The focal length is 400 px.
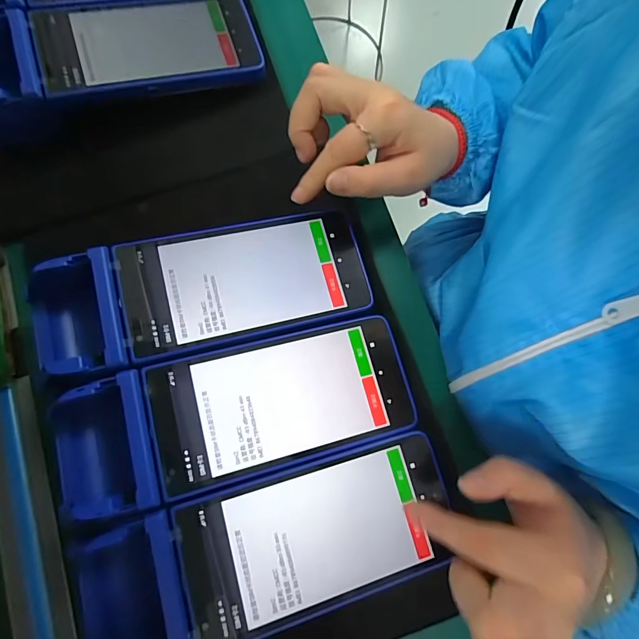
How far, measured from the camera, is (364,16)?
1.33m

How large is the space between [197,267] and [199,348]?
56mm

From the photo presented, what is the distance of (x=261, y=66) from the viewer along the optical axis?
1.075ft

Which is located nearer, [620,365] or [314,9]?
[620,365]

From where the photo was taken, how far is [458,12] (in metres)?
2.14

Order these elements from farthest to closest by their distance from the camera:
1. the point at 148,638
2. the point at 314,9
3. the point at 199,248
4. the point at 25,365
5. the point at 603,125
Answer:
1. the point at 314,9
2. the point at 25,365
3. the point at 199,248
4. the point at 148,638
5. the point at 603,125

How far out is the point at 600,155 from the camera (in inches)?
7.48

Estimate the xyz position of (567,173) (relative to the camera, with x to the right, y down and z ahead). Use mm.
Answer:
(122, -72, 200)

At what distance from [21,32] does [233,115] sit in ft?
0.51

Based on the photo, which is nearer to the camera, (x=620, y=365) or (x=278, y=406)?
(x=620, y=365)

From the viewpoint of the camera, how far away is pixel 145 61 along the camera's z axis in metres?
0.36

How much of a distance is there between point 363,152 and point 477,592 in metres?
0.24

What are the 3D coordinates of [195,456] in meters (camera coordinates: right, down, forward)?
(-0.073, 0.081, 0.237)

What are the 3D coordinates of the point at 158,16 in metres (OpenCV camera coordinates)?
(-0.131, -0.245, 0.334)

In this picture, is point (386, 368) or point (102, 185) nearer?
point (386, 368)

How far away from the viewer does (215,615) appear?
0.22 meters

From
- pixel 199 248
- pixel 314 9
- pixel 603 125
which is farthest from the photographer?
pixel 314 9

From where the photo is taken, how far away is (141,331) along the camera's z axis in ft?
0.82

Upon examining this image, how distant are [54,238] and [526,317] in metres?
0.35

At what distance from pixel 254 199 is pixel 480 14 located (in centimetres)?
255.3

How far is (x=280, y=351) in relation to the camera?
26.4 centimetres

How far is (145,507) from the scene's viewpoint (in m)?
0.22

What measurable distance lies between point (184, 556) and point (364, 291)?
0.641ft
